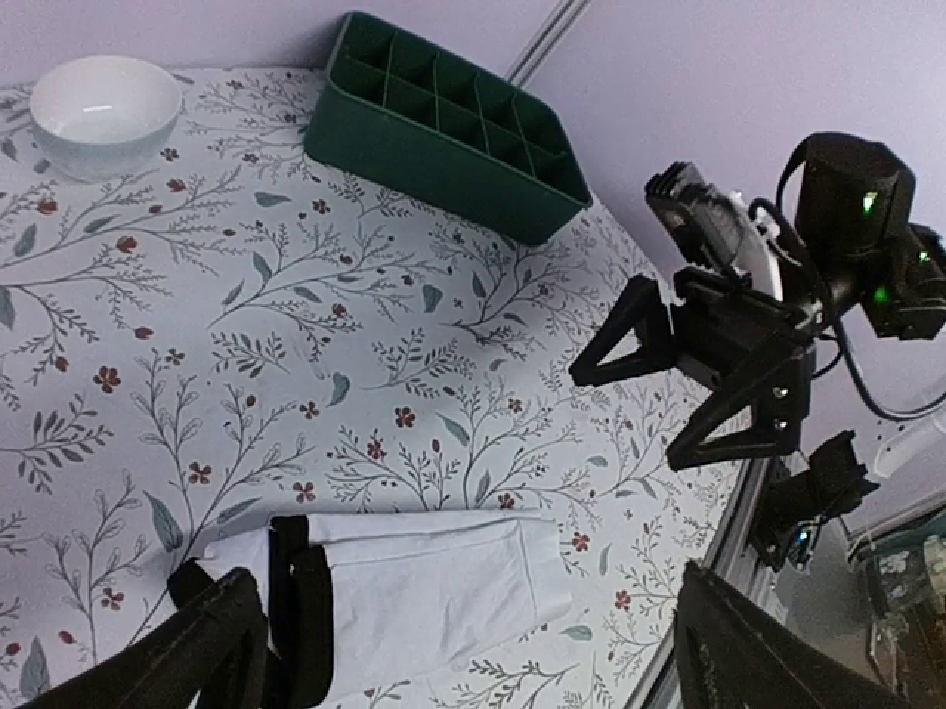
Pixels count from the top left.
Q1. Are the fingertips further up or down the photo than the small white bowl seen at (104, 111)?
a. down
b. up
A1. a.

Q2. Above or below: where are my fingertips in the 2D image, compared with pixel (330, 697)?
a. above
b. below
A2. a.

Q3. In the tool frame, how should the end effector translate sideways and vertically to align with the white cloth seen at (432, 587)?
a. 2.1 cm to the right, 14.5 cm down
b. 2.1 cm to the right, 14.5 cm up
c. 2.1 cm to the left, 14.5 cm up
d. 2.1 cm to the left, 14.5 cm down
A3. d.

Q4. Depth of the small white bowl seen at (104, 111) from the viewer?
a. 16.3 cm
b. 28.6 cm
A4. b.

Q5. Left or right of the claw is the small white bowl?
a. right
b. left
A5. b.

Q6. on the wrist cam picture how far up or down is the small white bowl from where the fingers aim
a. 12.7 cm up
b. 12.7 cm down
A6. a.

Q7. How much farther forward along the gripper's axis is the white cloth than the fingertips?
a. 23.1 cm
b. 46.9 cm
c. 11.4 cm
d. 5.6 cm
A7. c.

